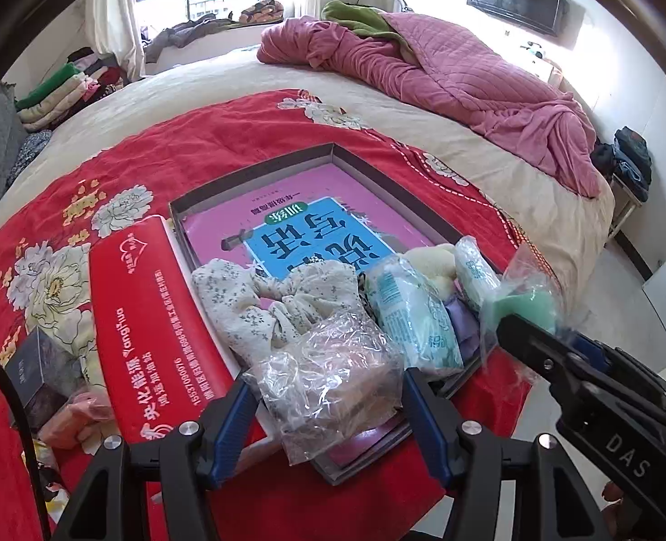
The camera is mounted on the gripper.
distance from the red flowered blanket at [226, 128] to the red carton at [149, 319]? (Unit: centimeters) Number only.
41.2

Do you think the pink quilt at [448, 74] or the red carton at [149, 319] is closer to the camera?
red carton

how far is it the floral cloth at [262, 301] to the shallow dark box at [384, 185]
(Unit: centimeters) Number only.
22.5

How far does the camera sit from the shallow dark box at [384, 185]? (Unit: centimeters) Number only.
31.2

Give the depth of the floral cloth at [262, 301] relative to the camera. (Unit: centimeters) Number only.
14.8

